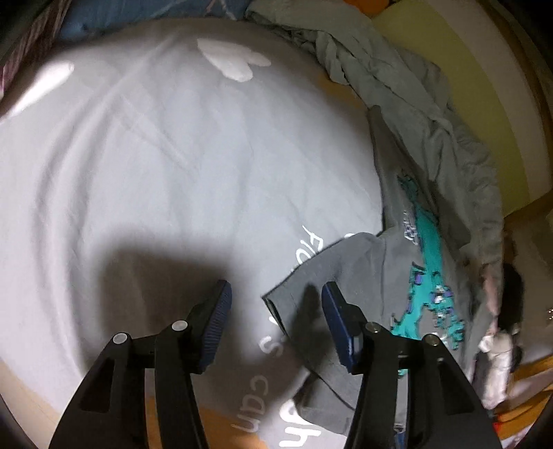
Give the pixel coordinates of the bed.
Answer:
(156, 173)

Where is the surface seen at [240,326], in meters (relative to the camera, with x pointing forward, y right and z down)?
(0.111, -0.020, 0.054)

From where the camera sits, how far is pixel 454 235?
426mm

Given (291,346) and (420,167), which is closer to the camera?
(291,346)

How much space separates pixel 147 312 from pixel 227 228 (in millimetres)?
69

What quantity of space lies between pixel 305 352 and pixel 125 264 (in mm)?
122

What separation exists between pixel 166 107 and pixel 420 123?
1.976 ft

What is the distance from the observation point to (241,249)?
12.8 centimetres

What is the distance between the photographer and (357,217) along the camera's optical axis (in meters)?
0.209

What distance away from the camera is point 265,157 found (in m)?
0.166

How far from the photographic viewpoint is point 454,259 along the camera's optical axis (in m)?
0.400

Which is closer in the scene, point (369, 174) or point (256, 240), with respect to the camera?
point (256, 240)

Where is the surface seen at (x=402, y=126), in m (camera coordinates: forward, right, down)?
(0.434, 0.332, -0.272)

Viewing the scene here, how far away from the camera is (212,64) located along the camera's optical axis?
17.8 centimetres

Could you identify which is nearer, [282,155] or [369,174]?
[282,155]

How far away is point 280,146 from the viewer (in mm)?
182

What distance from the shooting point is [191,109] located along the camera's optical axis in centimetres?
14.2

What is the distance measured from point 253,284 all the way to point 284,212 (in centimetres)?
6.0
